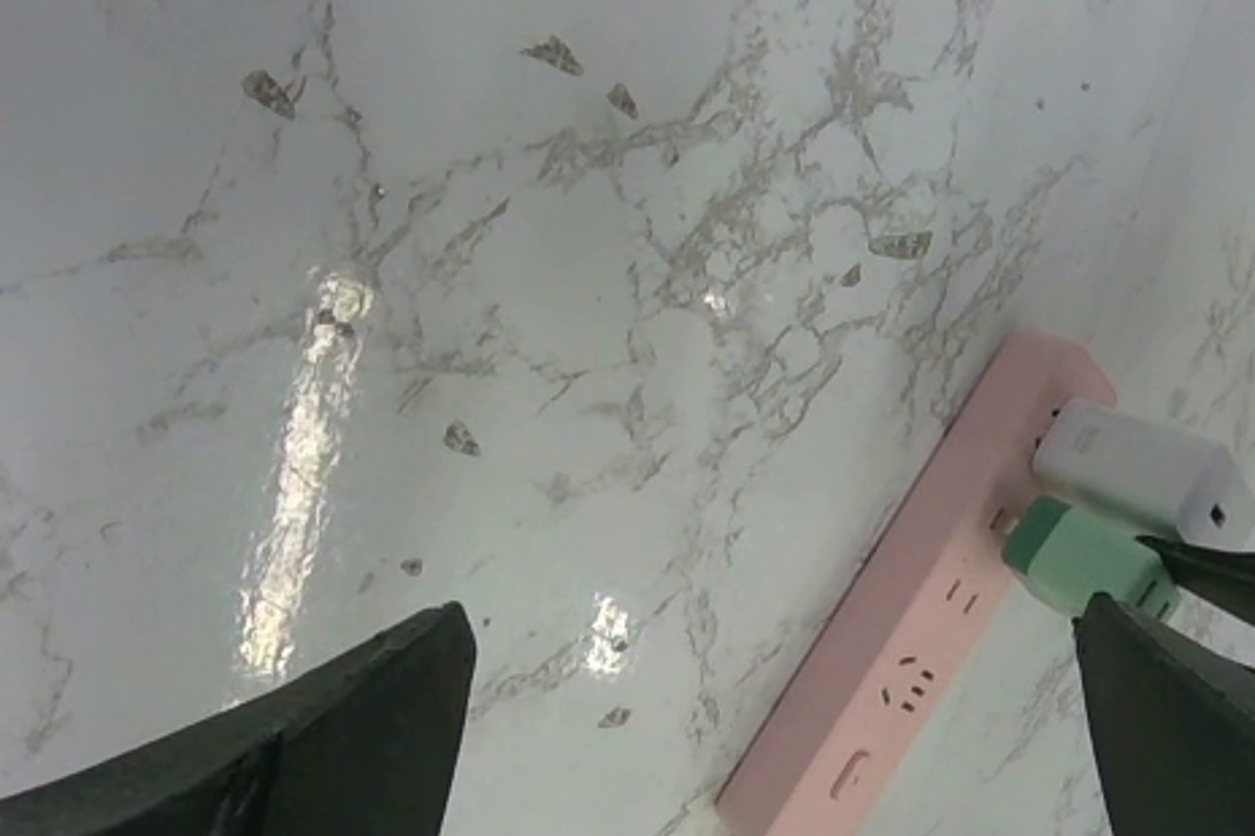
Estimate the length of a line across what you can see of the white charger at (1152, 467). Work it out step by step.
True size ≈ 3.4 cm
Edges: (1133, 526), (1166, 426)
Size in pixels = √((1166 - 1133)² + (526 - 426)²) = 105 px
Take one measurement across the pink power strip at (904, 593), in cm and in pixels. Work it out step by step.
True size ≈ 4.8 cm
Edges: (864, 568), (976, 639)
Size in pixels = √((976 - 864)² + (639 - 568)²) = 133 px
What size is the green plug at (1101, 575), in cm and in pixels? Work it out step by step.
True size ≈ 5.5 cm
Edges: (1012, 530), (1171, 610)
Size in pixels = √((1171 - 1012)² + (610 - 530)²) = 178 px
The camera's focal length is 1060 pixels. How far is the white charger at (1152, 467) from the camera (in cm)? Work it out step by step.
Distance from the camera = focal length · true size / size in pixels = 1060 · 3.4 / 105 = 34.3 cm
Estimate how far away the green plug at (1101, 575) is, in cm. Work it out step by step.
Distance from the camera = focal length · true size / size in pixels = 1060 · 5.5 / 178 = 32.8 cm
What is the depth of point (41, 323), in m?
0.20
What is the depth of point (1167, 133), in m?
0.39
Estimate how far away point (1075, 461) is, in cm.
34.8
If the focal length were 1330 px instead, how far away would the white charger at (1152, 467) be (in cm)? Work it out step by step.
Distance from the camera = focal length · true size / size in pixels = 1330 · 3.4 / 105 = 43.1 cm
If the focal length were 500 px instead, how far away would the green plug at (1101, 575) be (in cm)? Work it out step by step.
Distance from the camera = focal length · true size / size in pixels = 500 · 5.5 / 178 = 15.4 cm
